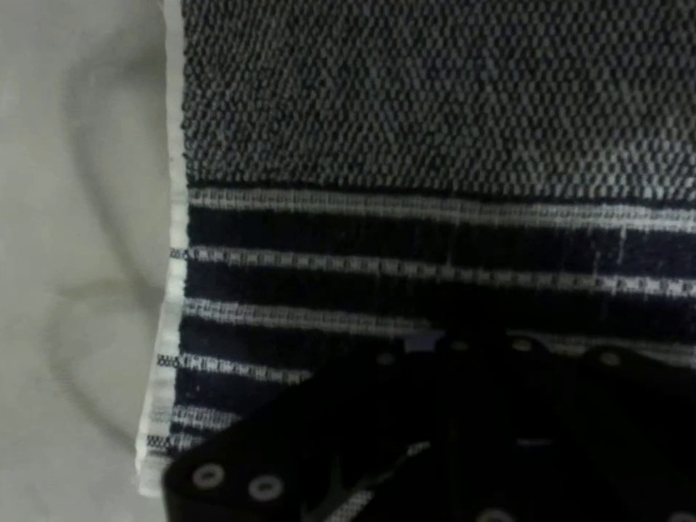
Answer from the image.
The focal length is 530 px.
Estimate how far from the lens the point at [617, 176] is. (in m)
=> 0.151 m
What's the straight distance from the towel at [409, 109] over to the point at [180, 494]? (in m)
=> 0.123 m
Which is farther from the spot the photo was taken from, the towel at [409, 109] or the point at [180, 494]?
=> the towel at [409, 109]
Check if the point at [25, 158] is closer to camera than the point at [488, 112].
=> no
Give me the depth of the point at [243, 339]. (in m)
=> 0.181 m
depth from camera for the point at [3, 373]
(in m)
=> 0.226 m
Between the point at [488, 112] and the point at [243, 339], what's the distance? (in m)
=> 0.107 m
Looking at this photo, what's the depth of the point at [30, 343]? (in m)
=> 0.222 m
